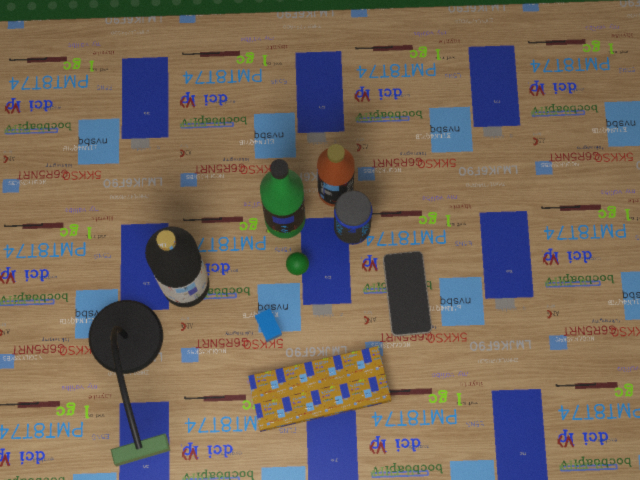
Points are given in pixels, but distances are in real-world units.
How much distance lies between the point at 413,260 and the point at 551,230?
0.871 feet

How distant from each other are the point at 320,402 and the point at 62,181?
646 mm

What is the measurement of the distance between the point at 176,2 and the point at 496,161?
1.236 m

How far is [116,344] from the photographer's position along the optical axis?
7.177ft

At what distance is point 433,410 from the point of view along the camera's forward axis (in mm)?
2403

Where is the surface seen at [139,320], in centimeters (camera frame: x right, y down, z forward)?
(-32.8, 14.6, 243.3)

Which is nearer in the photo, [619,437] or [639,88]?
[619,437]

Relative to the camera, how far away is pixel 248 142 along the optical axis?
2.542 m

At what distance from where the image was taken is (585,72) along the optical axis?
8.449ft

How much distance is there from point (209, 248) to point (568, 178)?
687 mm

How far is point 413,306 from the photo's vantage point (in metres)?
2.446

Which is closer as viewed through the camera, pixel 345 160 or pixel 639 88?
pixel 345 160

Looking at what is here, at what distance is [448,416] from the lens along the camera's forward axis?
2400mm

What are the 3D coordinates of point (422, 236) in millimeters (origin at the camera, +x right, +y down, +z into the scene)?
(191, -7, 2490)

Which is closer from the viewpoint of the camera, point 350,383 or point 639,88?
point 350,383

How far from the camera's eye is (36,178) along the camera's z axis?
8.287 feet

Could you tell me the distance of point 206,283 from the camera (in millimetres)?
2419

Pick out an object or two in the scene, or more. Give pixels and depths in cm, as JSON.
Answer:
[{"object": "jar", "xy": [352, 217], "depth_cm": 236.2}]
